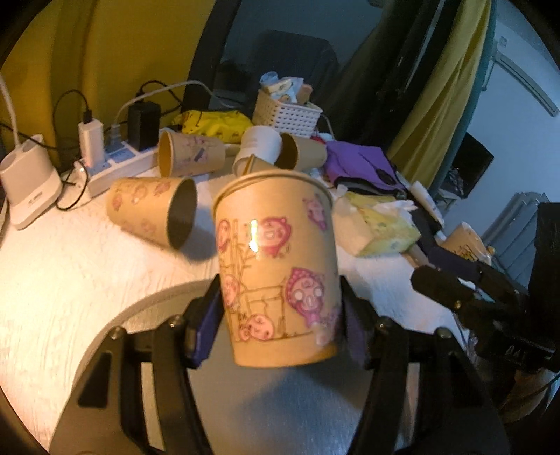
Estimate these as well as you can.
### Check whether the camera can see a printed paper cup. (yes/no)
Yes.

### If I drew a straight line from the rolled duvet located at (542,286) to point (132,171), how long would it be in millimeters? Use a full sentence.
I can't find the rolled duvet in this picture.

